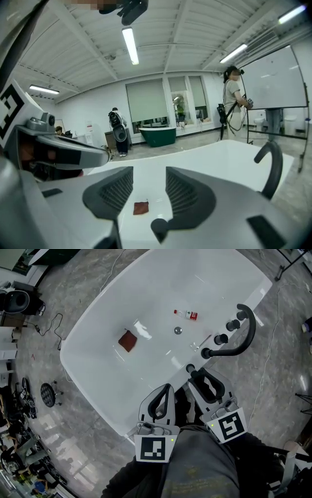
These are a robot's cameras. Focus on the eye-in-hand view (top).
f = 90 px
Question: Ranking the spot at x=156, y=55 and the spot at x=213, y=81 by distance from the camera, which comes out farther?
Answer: The spot at x=213, y=81

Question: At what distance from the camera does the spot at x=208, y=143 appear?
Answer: Around 2.28 m

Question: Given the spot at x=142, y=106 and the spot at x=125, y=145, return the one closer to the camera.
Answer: The spot at x=125, y=145

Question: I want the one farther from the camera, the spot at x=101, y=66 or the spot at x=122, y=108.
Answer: The spot at x=122, y=108

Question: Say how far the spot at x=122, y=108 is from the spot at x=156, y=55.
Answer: Around 2.20 m

